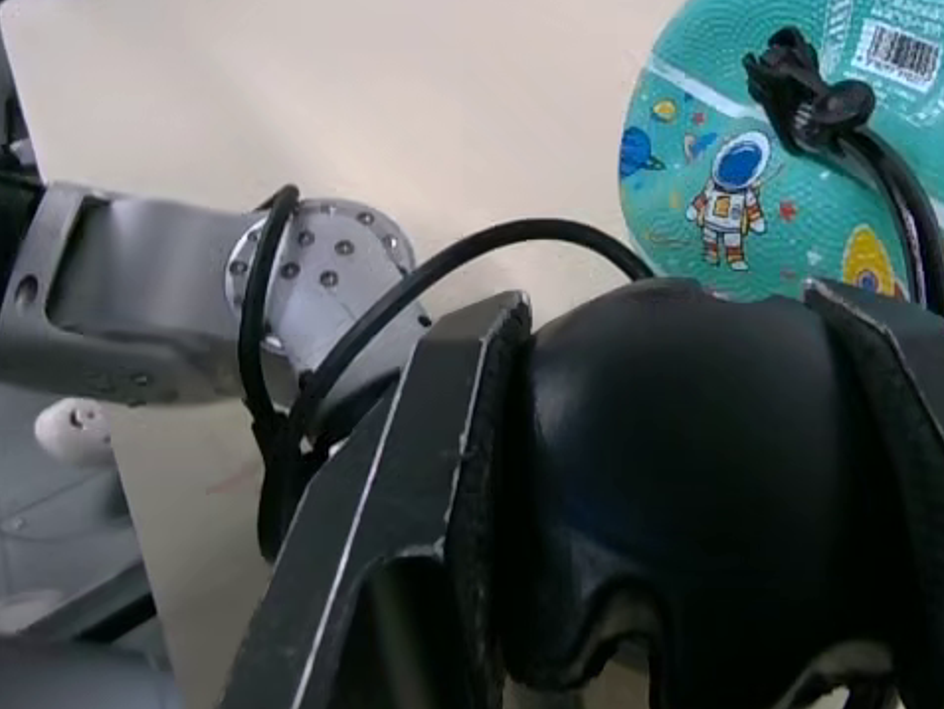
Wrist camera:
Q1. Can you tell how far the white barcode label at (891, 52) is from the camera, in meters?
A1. 0.222m from the camera.

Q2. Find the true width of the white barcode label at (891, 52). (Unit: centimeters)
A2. That'd be about 1.4cm.

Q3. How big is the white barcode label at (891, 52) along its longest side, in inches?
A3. Looks like 0.9in.

